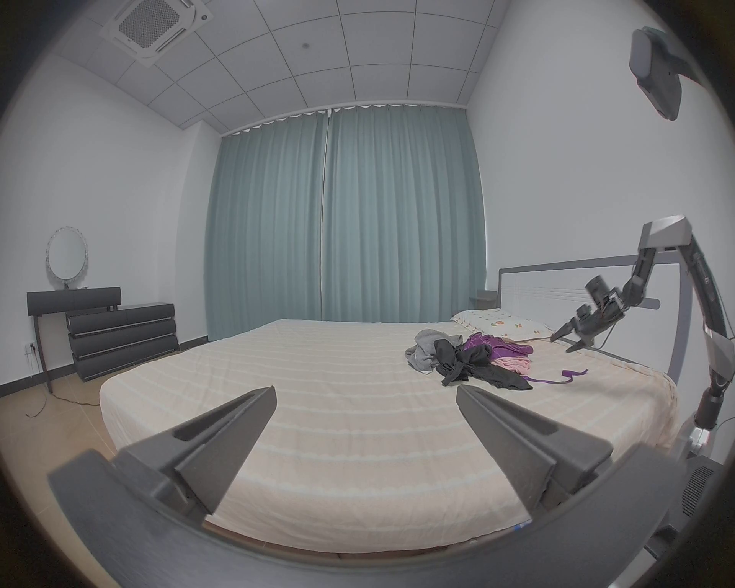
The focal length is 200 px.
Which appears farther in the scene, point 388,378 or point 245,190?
point 245,190

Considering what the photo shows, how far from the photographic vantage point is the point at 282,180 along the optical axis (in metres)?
1.945

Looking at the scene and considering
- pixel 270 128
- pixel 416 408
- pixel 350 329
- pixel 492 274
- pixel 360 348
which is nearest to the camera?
pixel 416 408

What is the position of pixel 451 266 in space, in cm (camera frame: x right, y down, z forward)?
(85.3, -27.7, 188.8)

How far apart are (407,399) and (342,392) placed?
19.5 cm

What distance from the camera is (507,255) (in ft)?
4.748

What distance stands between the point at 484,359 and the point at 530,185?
1321 mm

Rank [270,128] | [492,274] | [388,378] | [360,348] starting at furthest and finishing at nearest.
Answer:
[270,128]
[492,274]
[360,348]
[388,378]

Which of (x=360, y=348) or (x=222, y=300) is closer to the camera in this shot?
(x=360, y=348)

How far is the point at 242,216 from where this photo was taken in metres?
2.012

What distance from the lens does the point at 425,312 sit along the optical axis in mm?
1913

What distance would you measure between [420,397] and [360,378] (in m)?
0.220

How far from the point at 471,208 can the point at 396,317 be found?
1.383m

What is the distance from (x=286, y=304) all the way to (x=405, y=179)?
5.916 ft

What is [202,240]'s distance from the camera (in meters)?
2.038

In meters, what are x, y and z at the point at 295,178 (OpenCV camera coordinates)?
(-0.789, -1.280, 1.931)

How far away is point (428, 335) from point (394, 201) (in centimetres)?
154.2

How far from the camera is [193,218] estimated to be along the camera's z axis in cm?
185.4

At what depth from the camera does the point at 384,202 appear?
1.883 m

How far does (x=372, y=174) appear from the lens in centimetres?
187.4

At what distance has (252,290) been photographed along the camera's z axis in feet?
6.683

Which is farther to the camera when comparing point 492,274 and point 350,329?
point 492,274

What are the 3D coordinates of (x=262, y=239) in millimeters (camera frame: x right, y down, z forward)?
(-1157, -610, 1994)
